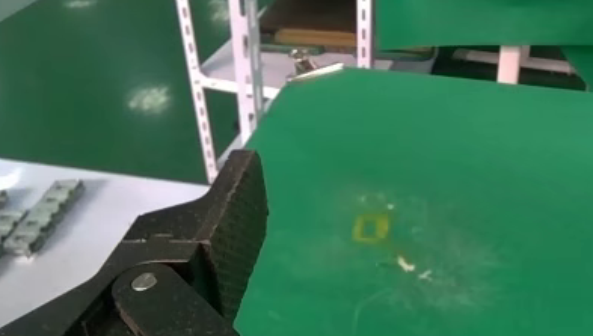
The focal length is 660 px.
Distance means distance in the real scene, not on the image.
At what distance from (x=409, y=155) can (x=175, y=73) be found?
1.89m

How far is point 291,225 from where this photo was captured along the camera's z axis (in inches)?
23.38

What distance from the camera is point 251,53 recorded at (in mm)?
726

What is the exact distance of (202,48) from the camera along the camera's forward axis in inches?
97.89

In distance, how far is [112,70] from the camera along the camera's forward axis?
248.6 cm

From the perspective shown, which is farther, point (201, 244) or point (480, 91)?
point (480, 91)

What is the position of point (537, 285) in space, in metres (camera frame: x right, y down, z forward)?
(0.196, 0.097, 0.515)

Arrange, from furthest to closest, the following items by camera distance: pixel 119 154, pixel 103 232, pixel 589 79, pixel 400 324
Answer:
pixel 119 154, pixel 589 79, pixel 103 232, pixel 400 324

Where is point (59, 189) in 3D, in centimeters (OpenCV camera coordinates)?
(-27.1, 2.3, 84.0)

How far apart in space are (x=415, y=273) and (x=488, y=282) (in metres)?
0.06

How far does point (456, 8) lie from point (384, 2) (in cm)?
14.8

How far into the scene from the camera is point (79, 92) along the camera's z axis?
237.3 cm

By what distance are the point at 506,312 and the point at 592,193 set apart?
18.0 cm

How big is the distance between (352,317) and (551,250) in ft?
0.60

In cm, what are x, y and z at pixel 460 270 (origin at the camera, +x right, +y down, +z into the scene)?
(13.7, 8.6, 53.6)

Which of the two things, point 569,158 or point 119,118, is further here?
point 119,118

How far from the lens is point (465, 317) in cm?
49.7

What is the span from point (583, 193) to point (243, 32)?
38.6 cm

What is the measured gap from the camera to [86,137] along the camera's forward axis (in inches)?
85.19

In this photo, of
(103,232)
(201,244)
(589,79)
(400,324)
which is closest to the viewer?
(201,244)

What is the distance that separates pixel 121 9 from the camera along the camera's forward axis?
9.442 ft

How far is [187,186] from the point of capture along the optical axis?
2.760ft

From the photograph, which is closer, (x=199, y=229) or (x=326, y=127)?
(x=199, y=229)
